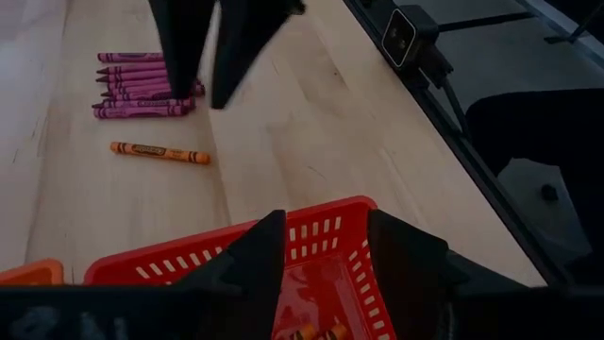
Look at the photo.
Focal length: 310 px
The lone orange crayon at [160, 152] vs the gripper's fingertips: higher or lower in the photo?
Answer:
The lone orange crayon at [160, 152] is higher in the photo.
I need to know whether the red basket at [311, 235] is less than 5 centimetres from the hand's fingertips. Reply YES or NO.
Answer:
NO
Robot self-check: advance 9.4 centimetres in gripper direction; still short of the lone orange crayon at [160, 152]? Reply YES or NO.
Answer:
YES
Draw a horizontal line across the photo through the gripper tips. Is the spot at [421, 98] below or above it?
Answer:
The spot at [421, 98] appears above the gripper tips in the photo.
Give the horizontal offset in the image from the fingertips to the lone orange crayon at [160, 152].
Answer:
My estimate is 13.0 centimetres to the left.
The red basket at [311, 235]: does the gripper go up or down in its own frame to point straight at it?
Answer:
The gripper should go down.
